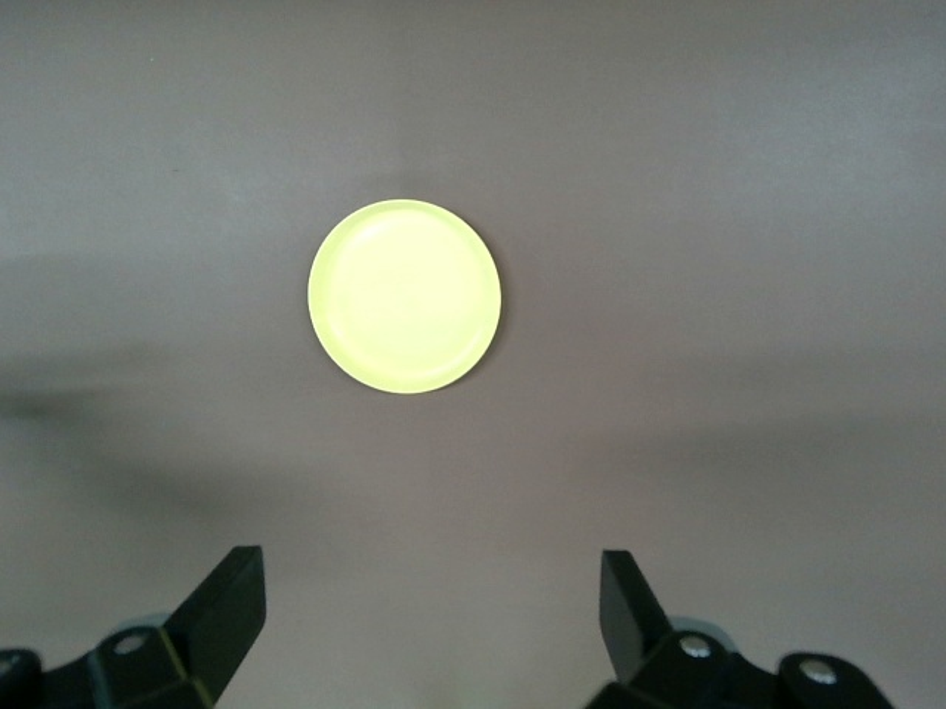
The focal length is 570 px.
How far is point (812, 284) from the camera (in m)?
0.542
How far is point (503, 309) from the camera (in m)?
0.563
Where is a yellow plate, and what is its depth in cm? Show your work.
Pixel: (405, 299)
Opposite edges: (335, 227), (473, 365)
Span in the image = √((473 − 335)² + (365 − 227)²) = 195 px
Real span ≈ 18.7 cm
Distance from the camera = focal length × real span ÷ span in the image = 570 × 18.7 ÷ 195 = 54.7 cm
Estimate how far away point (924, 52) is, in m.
0.502
